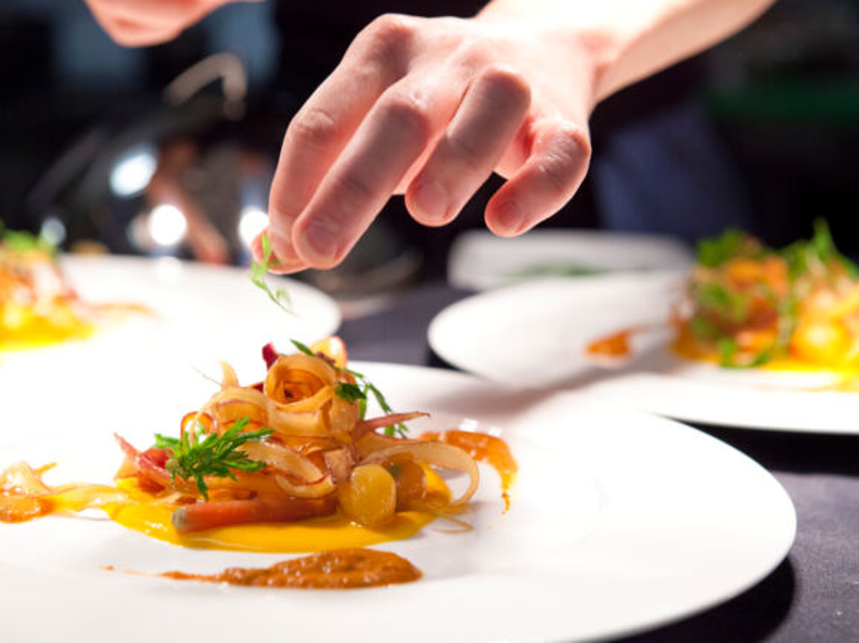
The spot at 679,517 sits 454 mm from the camera.
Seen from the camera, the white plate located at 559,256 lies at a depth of 1083 mm.
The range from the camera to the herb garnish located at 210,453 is 470 mm.
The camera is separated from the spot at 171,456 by 482 mm.
